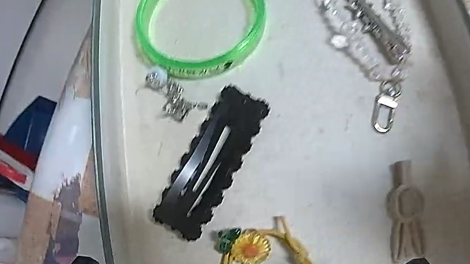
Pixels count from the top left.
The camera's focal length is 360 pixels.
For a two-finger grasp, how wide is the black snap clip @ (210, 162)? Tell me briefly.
Best guess: 2.7 cm.
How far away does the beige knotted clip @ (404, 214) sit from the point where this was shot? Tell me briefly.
About 18.1 cm from the camera.
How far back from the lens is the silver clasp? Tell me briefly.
About 19.9 cm.
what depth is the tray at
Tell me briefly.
About 17.2 cm from the camera.
